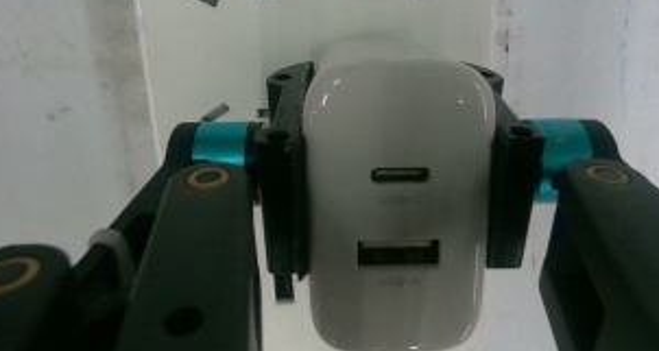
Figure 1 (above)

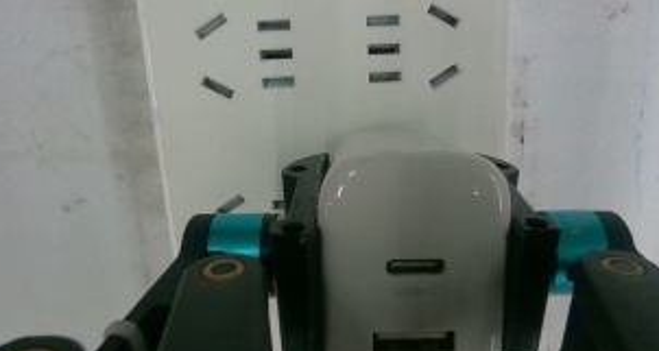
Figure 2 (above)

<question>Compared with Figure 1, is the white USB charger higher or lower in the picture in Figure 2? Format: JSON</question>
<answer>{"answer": "lower"}</answer>
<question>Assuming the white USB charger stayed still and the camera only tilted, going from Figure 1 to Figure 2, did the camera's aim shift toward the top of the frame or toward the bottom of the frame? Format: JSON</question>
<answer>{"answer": "toward the top of the frame"}</answer>
